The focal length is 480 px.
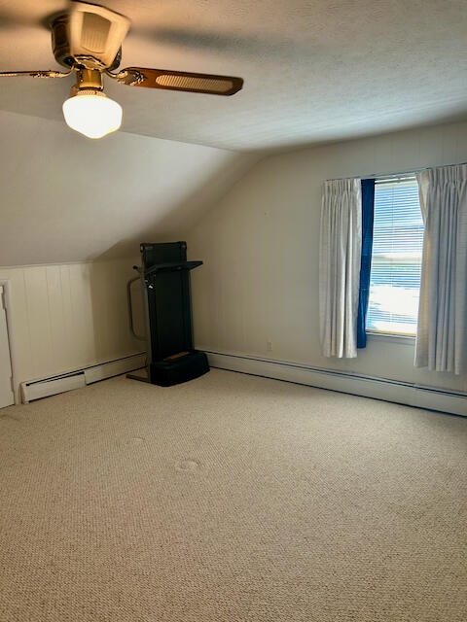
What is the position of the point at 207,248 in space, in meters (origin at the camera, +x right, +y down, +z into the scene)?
(-0.29, -0.71, 5.36)

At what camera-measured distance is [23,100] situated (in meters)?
2.64

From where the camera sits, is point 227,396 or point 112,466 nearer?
point 112,466

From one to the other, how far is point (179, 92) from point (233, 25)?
0.85m

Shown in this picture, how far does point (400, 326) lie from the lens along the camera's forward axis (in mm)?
4152

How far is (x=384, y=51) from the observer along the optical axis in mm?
2131

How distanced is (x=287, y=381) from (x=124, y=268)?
218 cm

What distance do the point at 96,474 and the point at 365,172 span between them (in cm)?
321

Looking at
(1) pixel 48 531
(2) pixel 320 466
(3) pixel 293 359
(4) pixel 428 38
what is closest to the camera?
(4) pixel 428 38

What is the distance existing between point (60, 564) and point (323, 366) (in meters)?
3.01

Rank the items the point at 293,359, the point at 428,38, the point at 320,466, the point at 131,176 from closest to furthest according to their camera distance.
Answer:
the point at 428,38 → the point at 320,466 → the point at 131,176 → the point at 293,359

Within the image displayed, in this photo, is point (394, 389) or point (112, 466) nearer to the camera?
point (112, 466)

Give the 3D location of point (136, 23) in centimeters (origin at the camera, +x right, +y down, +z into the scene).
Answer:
(-36, -108, 179)

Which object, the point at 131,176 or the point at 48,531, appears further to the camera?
the point at 131,176

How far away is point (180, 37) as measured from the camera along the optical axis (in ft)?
6.30

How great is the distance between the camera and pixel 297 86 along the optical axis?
2.60m

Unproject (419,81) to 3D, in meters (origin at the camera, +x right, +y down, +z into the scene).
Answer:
(1.00, -1.24, 2.56)

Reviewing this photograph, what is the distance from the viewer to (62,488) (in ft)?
9.46

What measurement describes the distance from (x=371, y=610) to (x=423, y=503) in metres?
0.89

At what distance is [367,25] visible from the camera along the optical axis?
1849 millimetres

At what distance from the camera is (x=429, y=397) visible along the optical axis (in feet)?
13.0

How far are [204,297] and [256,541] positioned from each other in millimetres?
3449

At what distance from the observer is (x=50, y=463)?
3.20 meters
